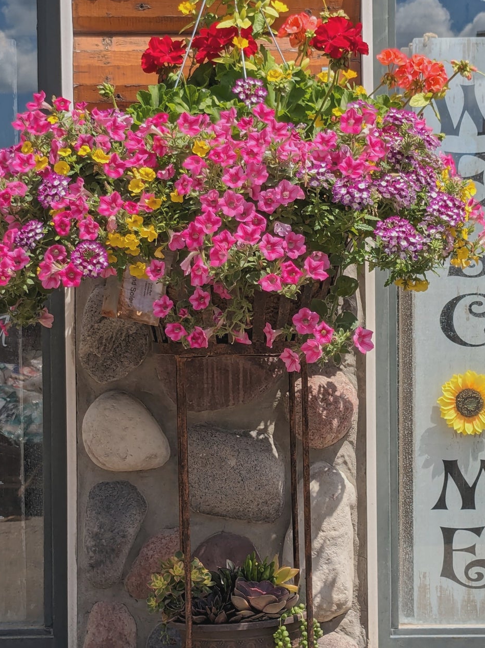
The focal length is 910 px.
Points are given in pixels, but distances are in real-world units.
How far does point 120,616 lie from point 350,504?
860 millimetres

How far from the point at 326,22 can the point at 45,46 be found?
1218 mm

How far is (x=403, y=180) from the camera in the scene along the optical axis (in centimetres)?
227

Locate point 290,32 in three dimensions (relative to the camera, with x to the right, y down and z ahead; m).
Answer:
(0.13, -0.81, 2.52)

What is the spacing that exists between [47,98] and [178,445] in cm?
134

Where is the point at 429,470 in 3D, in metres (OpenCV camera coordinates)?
(0.67, 0.53, 3.28)

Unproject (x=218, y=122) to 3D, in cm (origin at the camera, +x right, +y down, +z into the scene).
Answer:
(-6, -49, 223)

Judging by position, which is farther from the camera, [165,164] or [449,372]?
[449,372]

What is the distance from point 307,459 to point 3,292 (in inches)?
37.5

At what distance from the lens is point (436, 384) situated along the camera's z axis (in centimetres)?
328

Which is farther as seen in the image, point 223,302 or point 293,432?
point 293,432

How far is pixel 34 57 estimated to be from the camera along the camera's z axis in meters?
3.24

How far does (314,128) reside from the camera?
2.42 meters

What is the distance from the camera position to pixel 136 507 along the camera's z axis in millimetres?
3042

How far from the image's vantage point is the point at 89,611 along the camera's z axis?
10.1 feet

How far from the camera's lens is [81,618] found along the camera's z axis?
3077 mm

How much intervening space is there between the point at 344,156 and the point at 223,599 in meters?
1.30

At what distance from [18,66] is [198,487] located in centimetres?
162

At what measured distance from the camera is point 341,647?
303 centimetres

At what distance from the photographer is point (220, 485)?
300 cm

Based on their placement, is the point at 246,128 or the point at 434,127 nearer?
the point at 246,128
